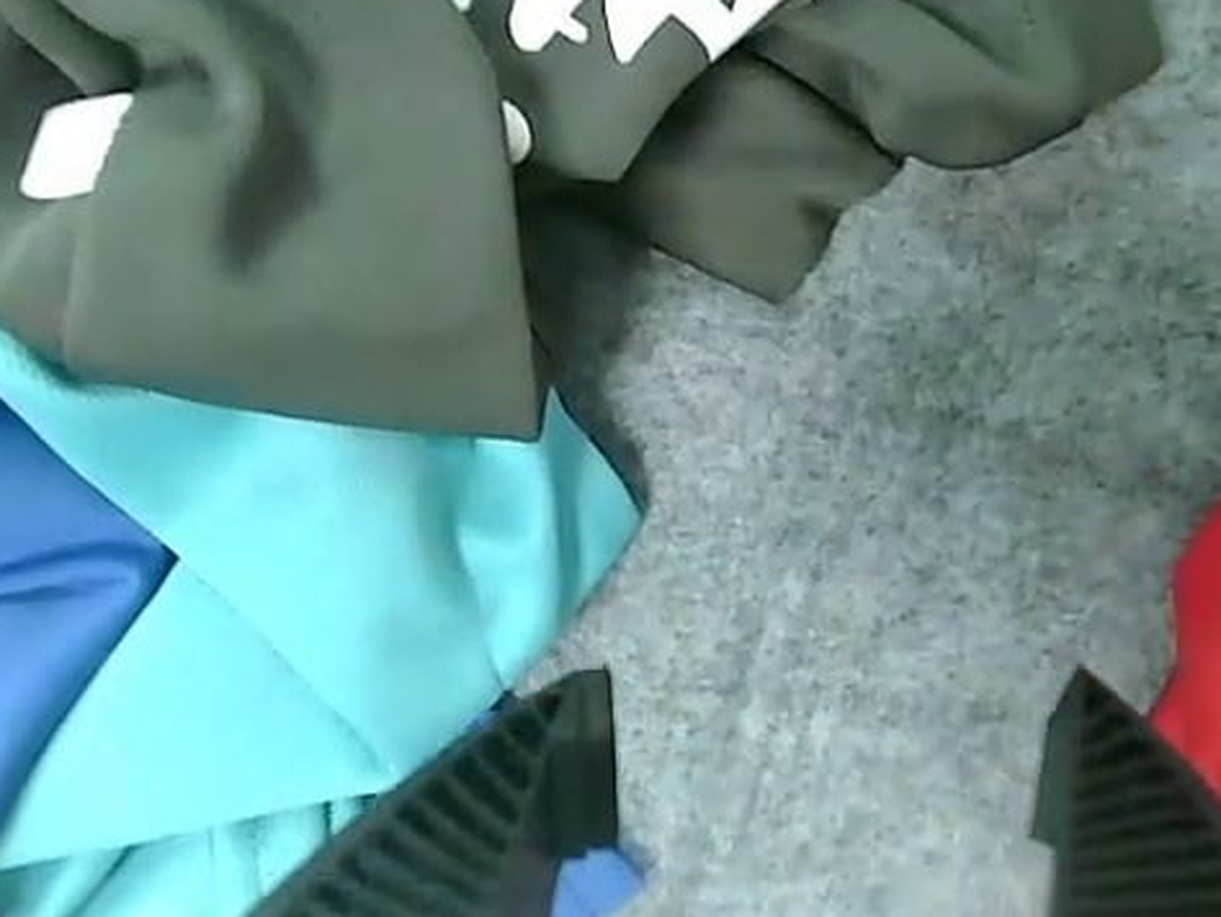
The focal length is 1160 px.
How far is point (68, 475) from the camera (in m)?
0.171
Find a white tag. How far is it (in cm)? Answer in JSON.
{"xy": [75, 132], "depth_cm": 14.0}
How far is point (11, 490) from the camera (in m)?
0.169
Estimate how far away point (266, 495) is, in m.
0.171
